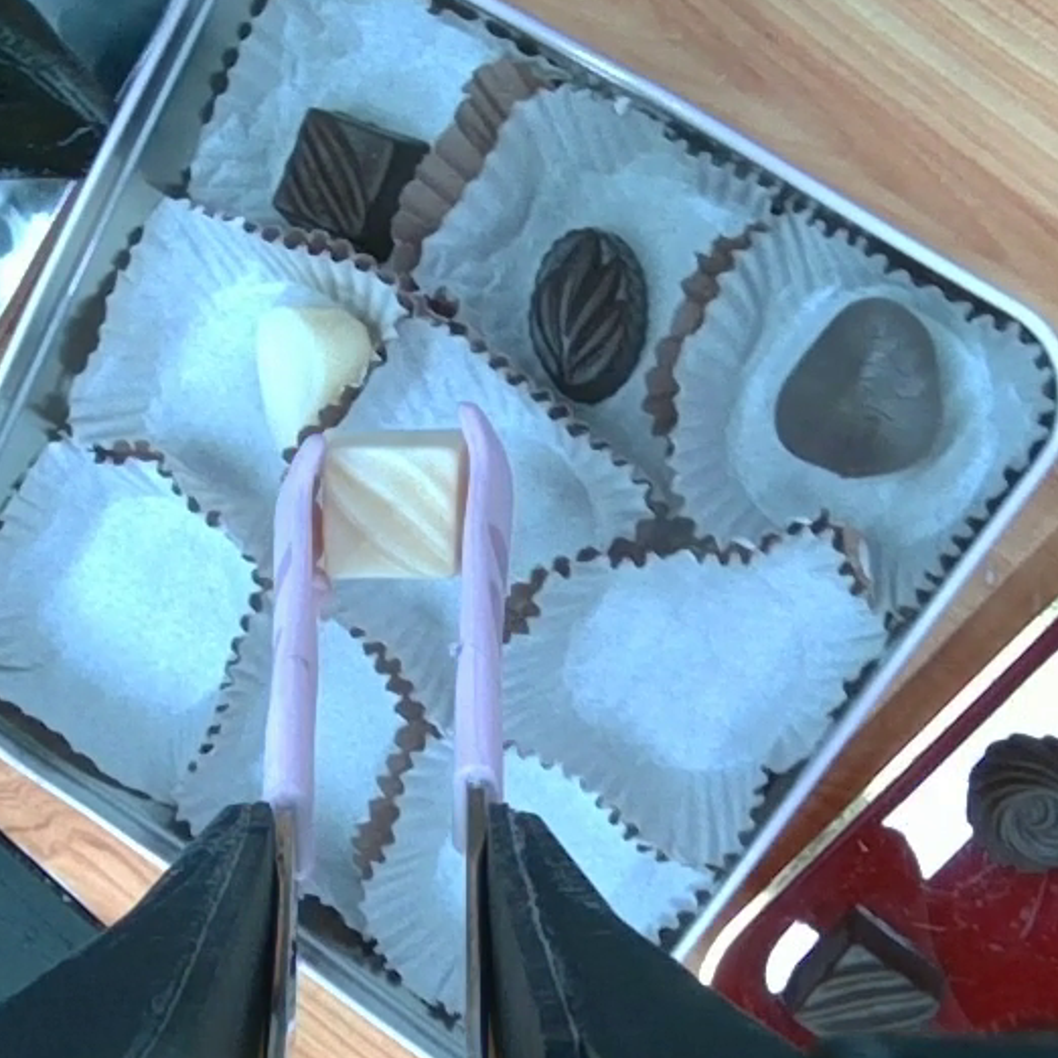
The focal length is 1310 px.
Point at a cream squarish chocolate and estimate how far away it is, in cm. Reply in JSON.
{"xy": [394, 471], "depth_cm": 16.8}
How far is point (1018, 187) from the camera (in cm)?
26.3
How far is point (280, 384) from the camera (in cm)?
29.0
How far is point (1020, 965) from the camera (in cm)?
28.6
